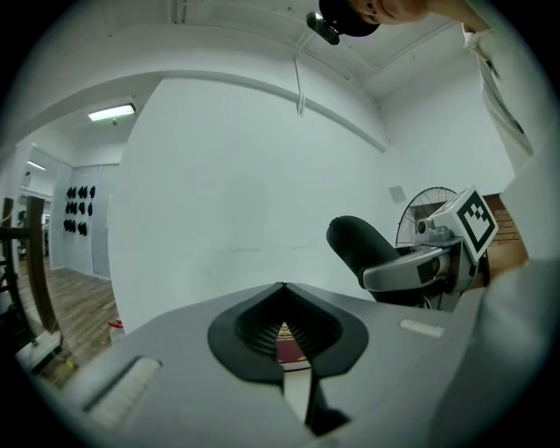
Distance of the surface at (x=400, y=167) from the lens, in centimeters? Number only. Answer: 117.9
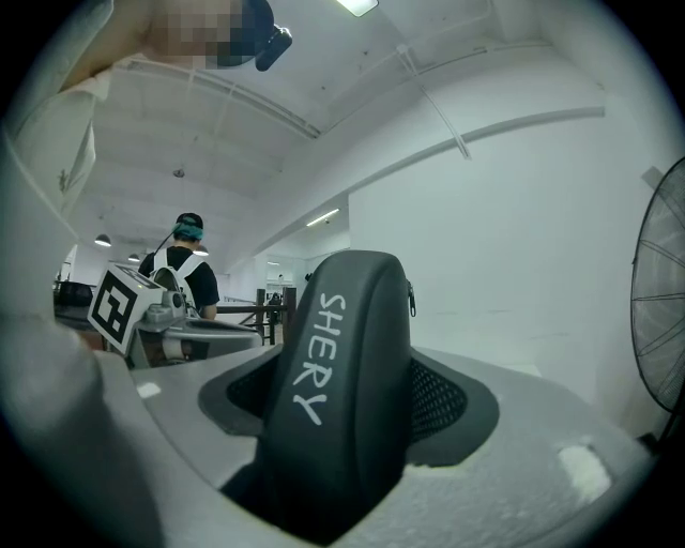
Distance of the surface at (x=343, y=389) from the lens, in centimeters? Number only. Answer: 6.5
